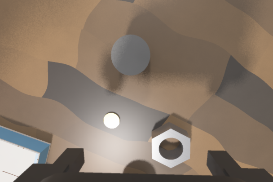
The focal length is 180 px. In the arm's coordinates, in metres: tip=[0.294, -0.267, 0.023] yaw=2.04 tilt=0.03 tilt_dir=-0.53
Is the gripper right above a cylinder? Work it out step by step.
Cylinder: pixel (130, 55)
Where the gripper would land: (146, 122)
Error right in the image ≈ -0.012 m
Error up in the image ≈ 0.072 m
Image right, in the arm's axes = (cos(yaw), sin(yaw)) = (cos(2.04), sin(2.04)) = (-0.452, 0.892)
Image up, in the arm's axes = (-sin(yaw), cos(yaw)) = (-0.892, -0.452)
Move = error right * image right + error up * image up = -0.012 * (-0.452, 0.892) + 0.072 * (-0.892, -0.452) = (-0.059, -0.043) m
Target = tip + move = (0.294, -0.267) + (-0.059, -0.043) = (0.235, -0.310) m
Distance to move = sqrt((-0.059)^2 + (-0.043)^2) = 0.073 m
Lined up (within 0.02 m)? 0.073 >= 0.02, so no
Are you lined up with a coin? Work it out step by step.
Coin: pixel (111, 120)
Where the gripper would land: (146, 122)
Error right in the image ≈ -0.039 m
Error up in the image ≈ 0.003 m
Image right, in the arm's axes = (cos(yaw), sin(yaw)) = (cos(2.04), sin(2.04)) = (-0.452, 0.892)
Image up, in the arm's axes = (-sin(yaw), cos(yaw)) = (-0.892, -0.452)
Move = error right * image right + error up * image up = -0.039 * (-0.452, 0.892) + 0.003 * (-0.892, -0.452) = (0.015, -0.036) m
Target = tip + move = (0.294, -0.267) + (0.015, -0.036) = (0.309, -0.303) m
Distance to move = sqrt(0.015^2 + (-0.036)^2) = 0.039 m
Lined up (within 0.02 m)? 0.039 >= 0.02, so no
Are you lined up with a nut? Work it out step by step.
Nut: pixel (173, 154)
Where the gripper would land: (146, 122)
Error right in the image ≈ 0.030 m
Error up in the image ≈ -0.032 m
Image right, in the arm's axes = (cos(yaw), sin(yaw)) = (cos(2.04), sin(2.04)) = (-0.452, 0.892)
Image up, in the arm's axes = (-sin(yaw), cos(yaw)) = (-0.892, -0.452)
Move = error right * image right + error up * image up = 0.030 * (-0.452, 0.892) + (-0.032) * (-0.892, -0.452) = (0.015, 0.041) m
Target = tip + move = (0.294, -0.267) + (0.015, 0.041) = (0.309, -0.226) m
Distance to move = sqrt(0.015^2 + 0.041^2) = 0.044 m
Lined up (within 0.02 m)? 0.044 >= 0.02, so no
